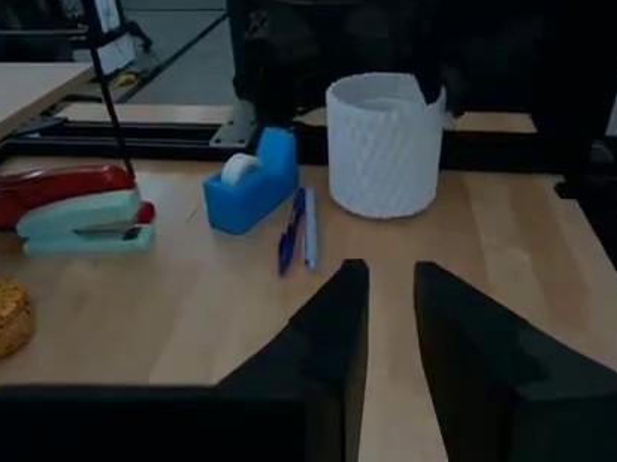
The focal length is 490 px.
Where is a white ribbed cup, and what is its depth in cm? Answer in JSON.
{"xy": [383, 145], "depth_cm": 45.8}
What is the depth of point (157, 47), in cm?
362.0
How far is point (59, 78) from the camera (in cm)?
46.4
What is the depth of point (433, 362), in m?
0.090
